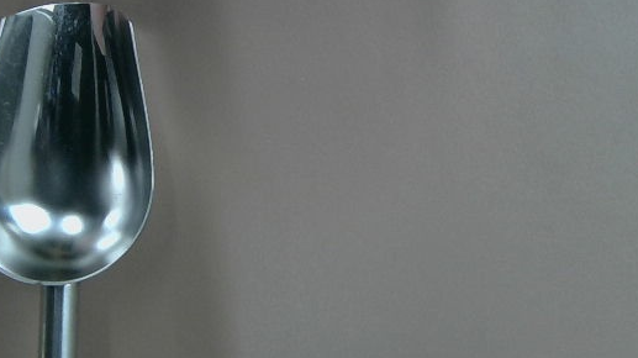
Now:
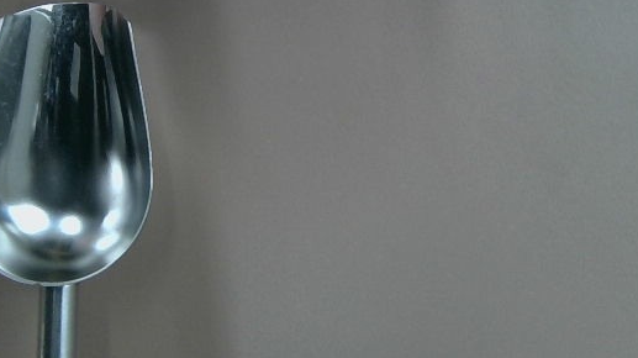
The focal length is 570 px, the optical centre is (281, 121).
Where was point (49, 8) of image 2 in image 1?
[51, 8]
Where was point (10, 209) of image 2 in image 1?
[11, 208]
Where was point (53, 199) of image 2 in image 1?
[55, 198]
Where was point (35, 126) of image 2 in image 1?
[36, 126]
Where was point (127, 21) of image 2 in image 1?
[129, 21]
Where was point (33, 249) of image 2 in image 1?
[35, 249]
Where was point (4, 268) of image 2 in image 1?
[5, 267]
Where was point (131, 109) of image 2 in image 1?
[132, 108]
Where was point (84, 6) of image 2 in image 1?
[86, 6]
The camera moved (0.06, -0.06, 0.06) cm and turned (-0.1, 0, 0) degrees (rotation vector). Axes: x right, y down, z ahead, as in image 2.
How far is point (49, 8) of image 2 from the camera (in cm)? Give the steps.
Match in image 1: (51, 8)
Lens distortion: small
Without the rotation = (51, 8) rotated by (0.1, 0, 0) degrees = (51, 7)
Disparity in x = 51 - 49 = 2 px, too small to triangulate
Depth ~ 31.2 cm
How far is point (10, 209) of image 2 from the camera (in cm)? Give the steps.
Match in image 1: (11, 208)
Lens distortion: small
Without the rotation = (11, 208) rotated by (0.1, 0, 0) degrees = (11, 207)
Disparity in y = 207 - 209 = -2 px, too small to triangulate
Depth ~ 29.1 cm
